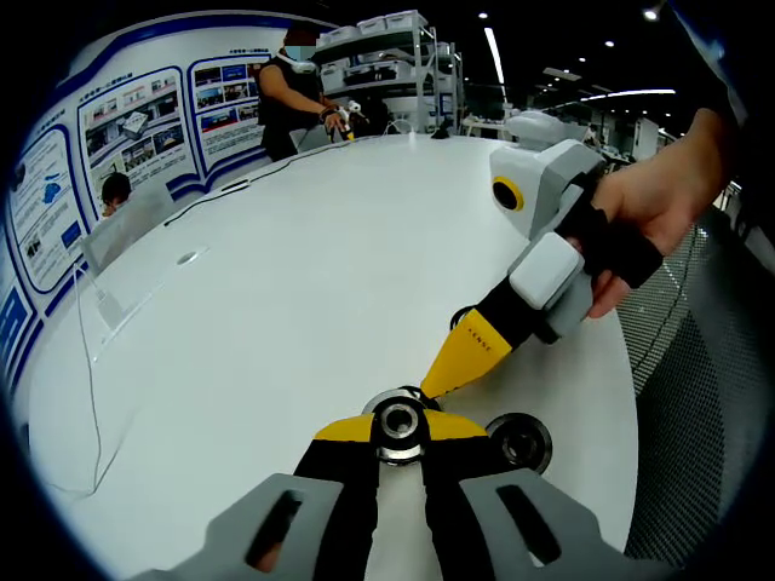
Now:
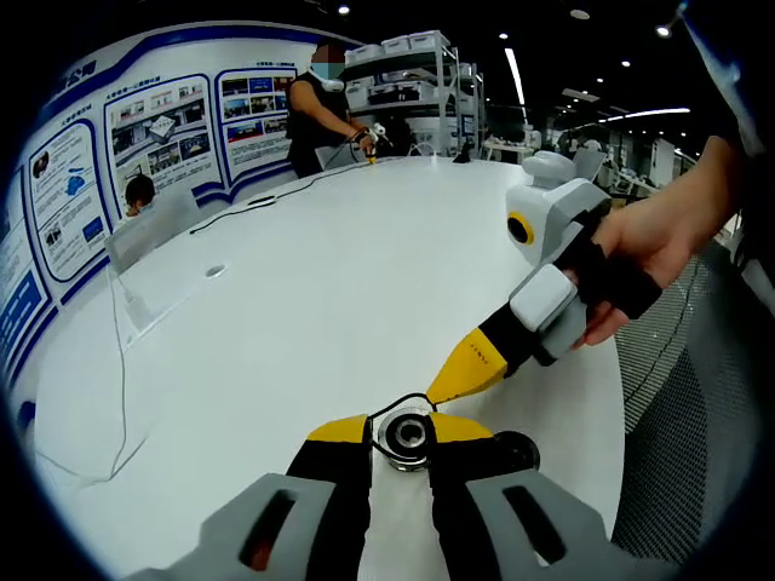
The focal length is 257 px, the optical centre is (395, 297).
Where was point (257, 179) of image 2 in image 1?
[232, 168]
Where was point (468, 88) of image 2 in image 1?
[446, 68]
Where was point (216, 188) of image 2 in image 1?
[191, 179]
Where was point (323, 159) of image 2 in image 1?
[297, 141]
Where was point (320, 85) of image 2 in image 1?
[290, 67]
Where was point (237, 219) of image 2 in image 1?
[212, 206]
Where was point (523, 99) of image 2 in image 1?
[503, 78]
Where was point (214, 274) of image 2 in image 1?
[187, 260]
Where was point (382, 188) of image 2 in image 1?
[359, 165]
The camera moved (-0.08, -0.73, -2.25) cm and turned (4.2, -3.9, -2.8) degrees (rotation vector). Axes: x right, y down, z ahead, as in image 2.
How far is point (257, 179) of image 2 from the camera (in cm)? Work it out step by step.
Same point in image 1: (232, 168)
Lens distortion: too large to triangulate
Estimated depth ≈ 195.5 cm
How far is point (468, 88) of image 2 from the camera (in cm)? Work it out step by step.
Same point in image 1: (446, 68)
Lens distortion: too large to triangulate
Estimated depth ≈ 245.6 cm
